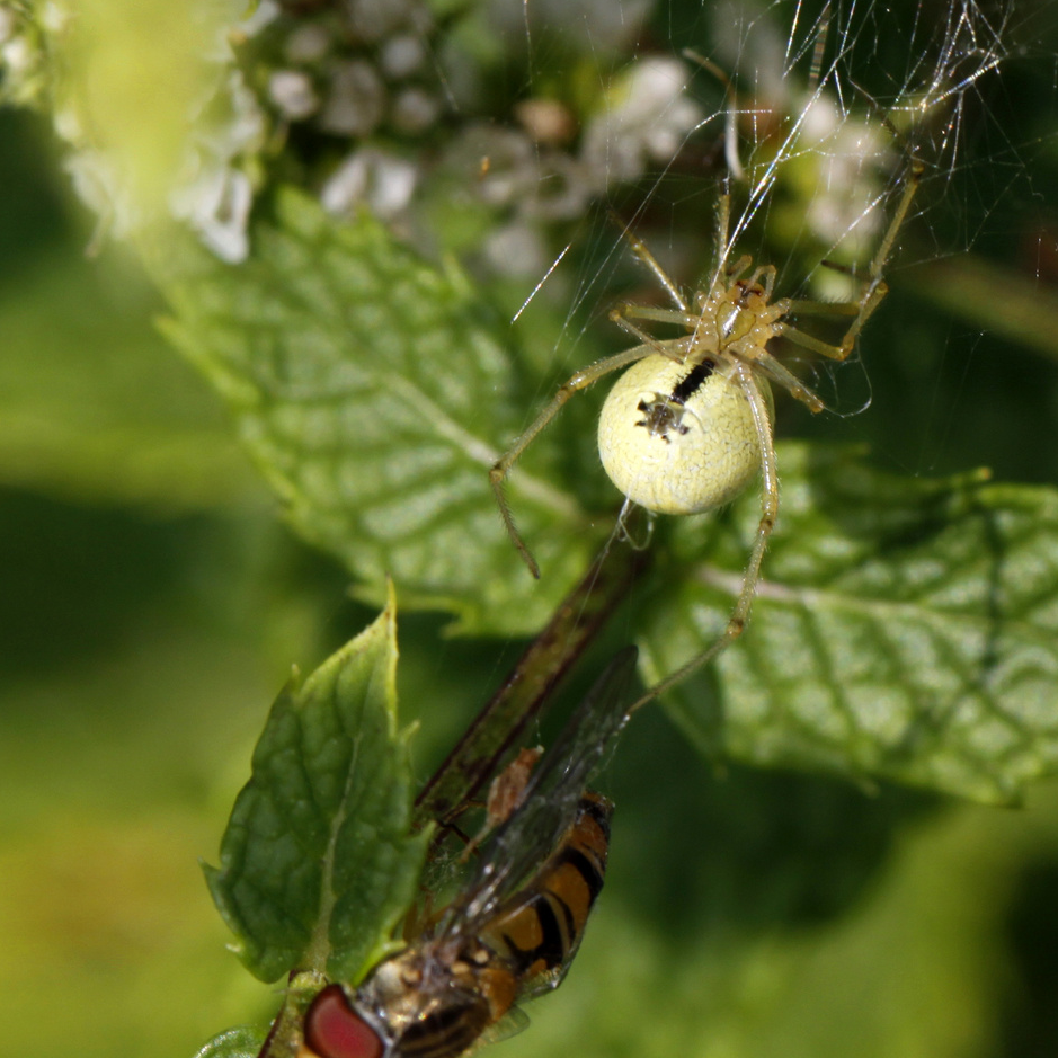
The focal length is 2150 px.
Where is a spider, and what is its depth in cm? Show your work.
Pixel: (702, 397)
Edges: (631, 708), (916, 161)
Size in pixels = √((916 − 631)² + (708 − 161)²) = 617 px
Real size ≈ 1.4 cm
Depth = focal length × real size ÷ size in pixels = 2150 × 1.4 ÷ 617 = 4.9 cm
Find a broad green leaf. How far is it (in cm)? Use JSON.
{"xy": [954, 636], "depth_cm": 5.2}
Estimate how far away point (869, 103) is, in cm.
5.4
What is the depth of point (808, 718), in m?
0.052
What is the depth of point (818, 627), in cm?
5.2
